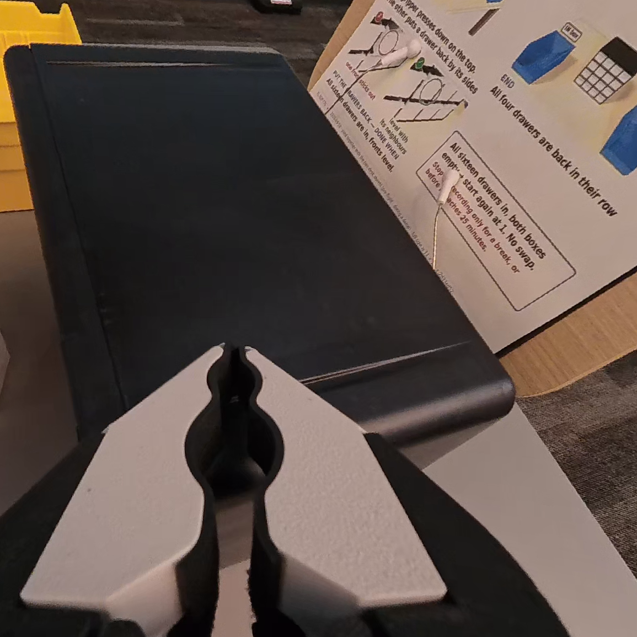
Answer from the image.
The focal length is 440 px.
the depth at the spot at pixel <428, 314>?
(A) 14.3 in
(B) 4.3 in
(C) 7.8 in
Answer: (C)
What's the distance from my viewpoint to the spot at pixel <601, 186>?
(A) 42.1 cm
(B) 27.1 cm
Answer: (B)
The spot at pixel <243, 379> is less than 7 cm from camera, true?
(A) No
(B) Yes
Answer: (A)
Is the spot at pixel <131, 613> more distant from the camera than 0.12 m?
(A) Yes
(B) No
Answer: (B)
